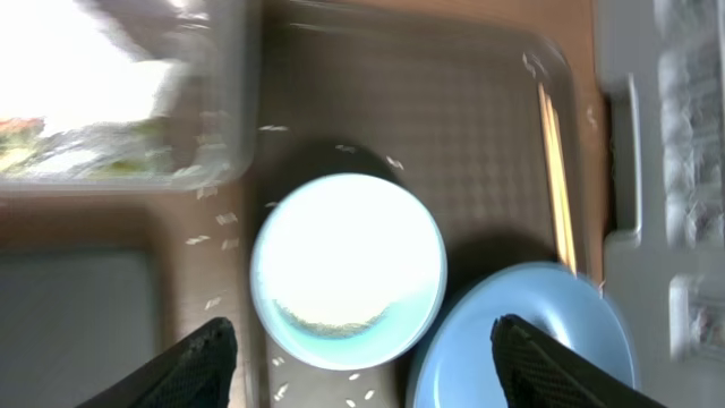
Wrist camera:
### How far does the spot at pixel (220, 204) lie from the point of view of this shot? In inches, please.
roughly 10 inches

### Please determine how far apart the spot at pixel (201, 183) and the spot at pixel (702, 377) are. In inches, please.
roughly 16 inches

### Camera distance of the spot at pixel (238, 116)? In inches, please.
roughly 10 inches

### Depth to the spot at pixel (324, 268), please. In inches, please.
roughly 10 inches

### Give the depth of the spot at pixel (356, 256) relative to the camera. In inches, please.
roughly 10 inches

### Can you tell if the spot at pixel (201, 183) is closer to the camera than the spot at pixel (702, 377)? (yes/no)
yes

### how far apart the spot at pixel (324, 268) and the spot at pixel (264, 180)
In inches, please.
roughly 3 inches

